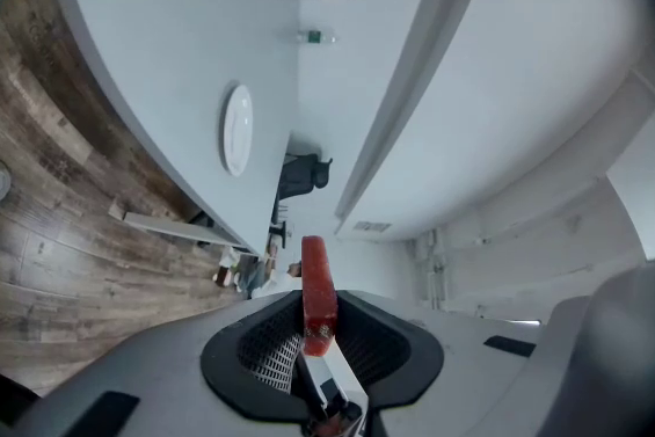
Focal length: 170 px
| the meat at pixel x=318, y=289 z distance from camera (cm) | 9.9 |
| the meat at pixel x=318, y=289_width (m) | 0.019 |
